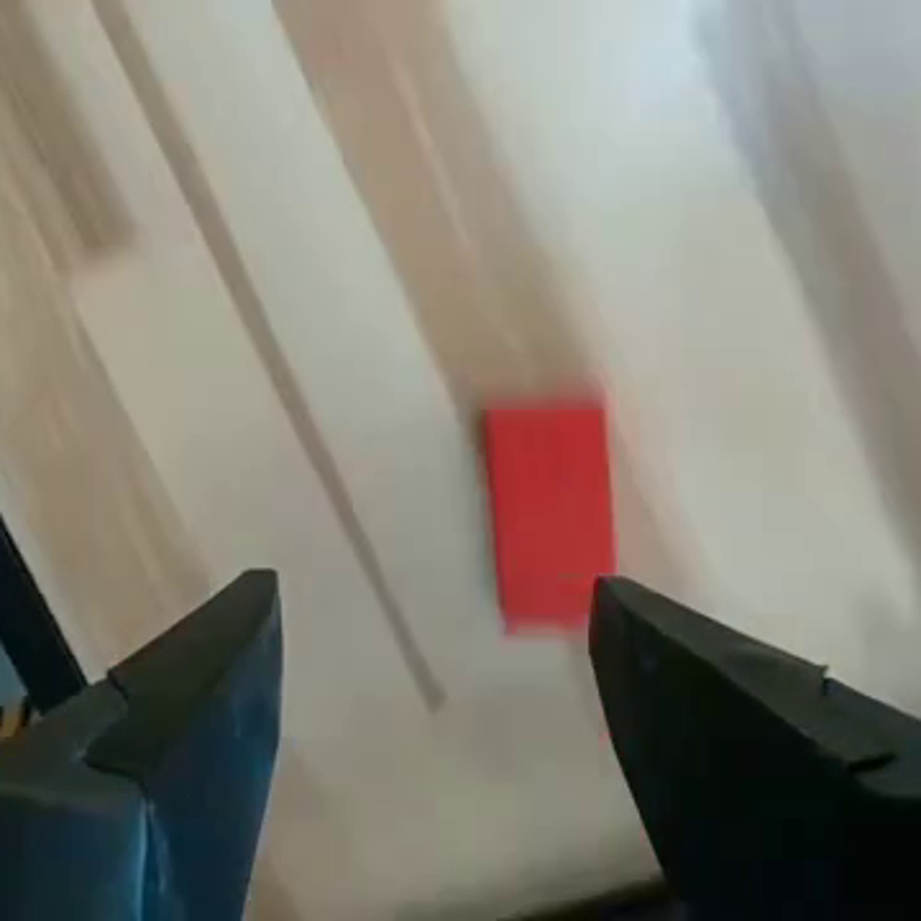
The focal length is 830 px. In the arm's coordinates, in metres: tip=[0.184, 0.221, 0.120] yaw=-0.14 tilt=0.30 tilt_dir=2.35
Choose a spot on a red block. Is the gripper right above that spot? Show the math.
Red block: at (543, 436)
Where the gripper would land: (509, 459)
Error right in the picture ~ 0.009 m
Error up in the picture ~ 0.006 m
Picture right, in the arm's axes = (cos(yaw), sin(yaw)) = (cos(-0.14), sin(-0.14)) = (0.990, -0.140)
Picture up, in the arm's axes = (-sin(yaw), cos(yaw)) = (0.140, 0.990)
Move = error right * picture right + error up * picture up = 0.009 * (0.990, -0.140) + 0.006 * (0.140, 0.990) = (0.010, 0.005) m
Target = tip + move = (0.184, 0.221) + (0.010, 0.005) = (0.194, 0.226) m
Length of the move = sqrt(0.010**2 + 0.005**2) = 0.011 m
Lined up (within 0.02 m)? 0.011 < 0.02, so yes
